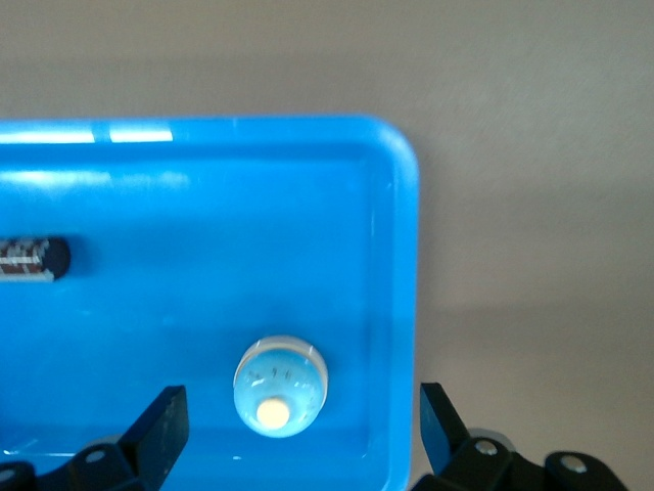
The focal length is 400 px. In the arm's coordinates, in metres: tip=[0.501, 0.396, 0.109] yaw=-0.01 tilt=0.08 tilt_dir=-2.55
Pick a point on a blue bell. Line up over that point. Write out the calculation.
Blue bell: pixel (281, 387)
Where the gripper would land: (321, 309)
Error right in the picture ~ -0.024 m
Error up in the picture ~ -0.039 m
Picture right, in the arm's axes = (cos(yaw), sin(yaw)) = (cos(-0.01), sin(-0.01)) = (1.000, -0.010)
Picture up, in the arm's axes = (-sin(yaw), cos(yaw)) = (0.010, 1.000)
Move = error right * picture right + error up * picture up = -0.024 * (1.000, -0.010) + (-0.039) * (0.010, 1.000) = (-0.024, -0.039) m
Goal = tip + move = (0.501, 0.396) + (-0.024, -0.039) = (0.477, 0.357) m
Length of the move = sqrt((-0.024)**2 + (-0.039)**2) = 0.046 m
Lined up before the move (within 0.02 m)? 0.046 >= 0.02, so no
